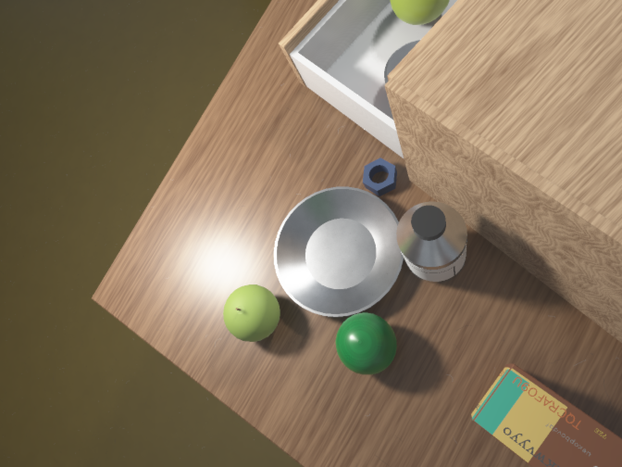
The distance between the lens and the ball at (366, 344) is 0.47 metres.
The range from the camera to the bottle at (433, 241) is 0.42 metres.
The distance from the camera to the plate at (338, 251) is 0.57 metres.
As the crow flies, the plate at (338, 251) to the nut at (376, 169) is 0.12 metres.
Along the camera's viewing axis, the nut at (376, 169) is 0.58 metres out.
Point (372, 354) appears at a camera distance of 0.47 metres.
Looking at point (359, 291) and point (618, 69), what sits nearer the lens is point (618, 69).
Comparing point (292, 256) and point (394, 94), the more distant object is point (292, 256).
